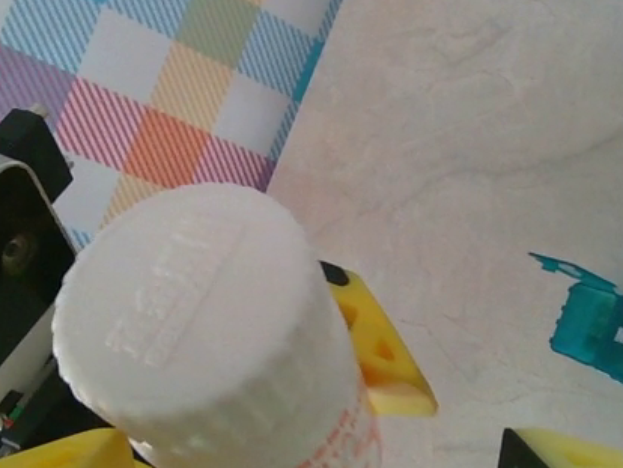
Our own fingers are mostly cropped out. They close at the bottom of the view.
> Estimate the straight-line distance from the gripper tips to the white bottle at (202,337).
31 millimeters
